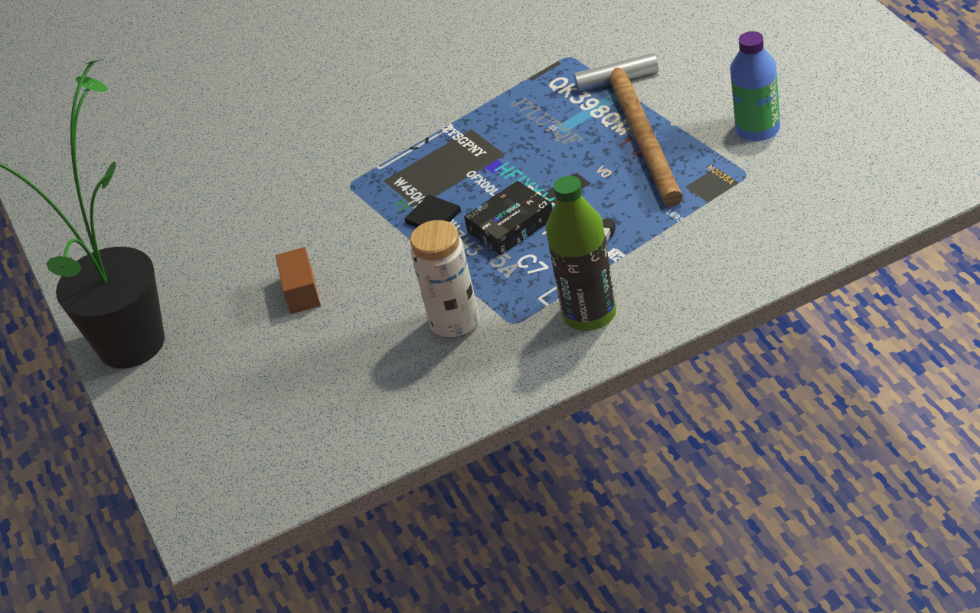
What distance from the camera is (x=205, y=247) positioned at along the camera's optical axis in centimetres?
235.3

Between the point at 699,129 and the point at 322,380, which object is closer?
the point at 322,380

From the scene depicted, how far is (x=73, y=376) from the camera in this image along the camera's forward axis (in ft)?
11.041

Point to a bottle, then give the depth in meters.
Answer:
[755,90], 2.271 meters

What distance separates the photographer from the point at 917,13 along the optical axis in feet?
12.249

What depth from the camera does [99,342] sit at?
7.133ft

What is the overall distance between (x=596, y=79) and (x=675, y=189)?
263mm

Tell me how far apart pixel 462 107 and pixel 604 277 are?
1.579 ft

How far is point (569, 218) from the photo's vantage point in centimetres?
203.0

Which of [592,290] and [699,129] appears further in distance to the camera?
[699,129]

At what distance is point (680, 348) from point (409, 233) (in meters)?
0.408

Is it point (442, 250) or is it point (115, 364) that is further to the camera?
point (115, 364)

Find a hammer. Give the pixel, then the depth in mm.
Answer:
[635, 115], 2362 mm

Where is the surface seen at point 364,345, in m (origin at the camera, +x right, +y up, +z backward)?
(-0.149, -0.047, -2.176)

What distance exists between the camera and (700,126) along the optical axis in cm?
236.6

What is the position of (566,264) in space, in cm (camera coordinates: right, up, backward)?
(8.6, 4.7, -206.5)

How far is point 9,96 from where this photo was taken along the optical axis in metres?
2.671

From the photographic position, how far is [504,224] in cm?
224.8

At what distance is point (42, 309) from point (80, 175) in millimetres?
1068
